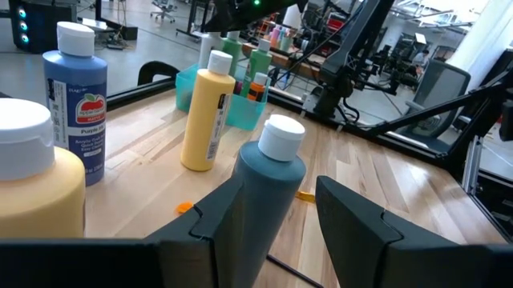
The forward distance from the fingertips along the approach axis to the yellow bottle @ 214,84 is 238 millimetres.
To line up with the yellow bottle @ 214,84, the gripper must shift left.
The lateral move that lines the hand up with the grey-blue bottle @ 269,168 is 3 millimetres to the left.
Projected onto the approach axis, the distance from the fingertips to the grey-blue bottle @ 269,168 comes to 56 millimetres.
